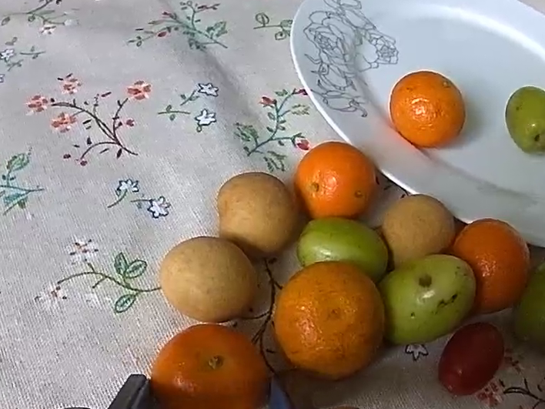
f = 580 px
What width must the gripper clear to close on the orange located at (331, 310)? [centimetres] About 3 cm.
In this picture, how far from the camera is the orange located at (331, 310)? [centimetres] About 16 cm.
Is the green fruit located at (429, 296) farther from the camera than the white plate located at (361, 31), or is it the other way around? The white plate.
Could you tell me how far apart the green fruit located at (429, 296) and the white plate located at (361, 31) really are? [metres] About 0.17 m.
